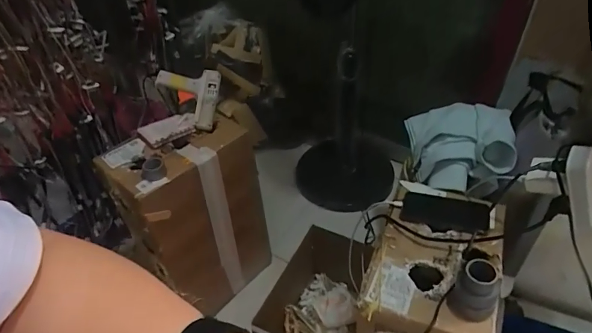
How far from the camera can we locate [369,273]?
27.49 inches

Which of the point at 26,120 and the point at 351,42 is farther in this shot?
the point at 351,42

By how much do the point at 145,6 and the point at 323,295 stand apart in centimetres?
110.5

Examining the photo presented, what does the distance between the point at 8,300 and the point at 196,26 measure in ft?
6.399

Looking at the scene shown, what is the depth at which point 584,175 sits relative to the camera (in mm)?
574

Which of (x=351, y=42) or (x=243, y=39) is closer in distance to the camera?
(x=351, y=42)

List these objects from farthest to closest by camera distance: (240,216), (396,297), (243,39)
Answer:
(243,39)
(240,216)
(396,297)

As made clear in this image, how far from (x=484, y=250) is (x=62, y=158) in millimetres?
1091

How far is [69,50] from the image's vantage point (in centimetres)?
104.8

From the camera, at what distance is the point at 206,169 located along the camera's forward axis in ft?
3.231

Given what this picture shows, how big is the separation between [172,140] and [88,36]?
44.2 centimetres

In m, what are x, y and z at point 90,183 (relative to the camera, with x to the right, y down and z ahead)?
(-0.601, 0.048, 1.166)

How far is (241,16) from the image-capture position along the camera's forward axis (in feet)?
6.272

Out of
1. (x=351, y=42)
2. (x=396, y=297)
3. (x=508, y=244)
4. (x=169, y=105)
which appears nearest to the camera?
(x=396, y=297)

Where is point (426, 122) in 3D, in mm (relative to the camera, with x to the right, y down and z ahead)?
(366, -124, 1089)

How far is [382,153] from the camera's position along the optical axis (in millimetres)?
1833

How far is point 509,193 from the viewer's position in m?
0.852

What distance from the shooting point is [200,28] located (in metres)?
1.965

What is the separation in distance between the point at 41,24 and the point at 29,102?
0.201m

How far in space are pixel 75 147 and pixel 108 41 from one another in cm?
119.5

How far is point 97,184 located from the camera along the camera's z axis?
1.181 metres

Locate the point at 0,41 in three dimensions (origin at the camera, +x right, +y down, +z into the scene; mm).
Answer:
(-667, -283, 900)

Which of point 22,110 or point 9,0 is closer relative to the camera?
point 9,0
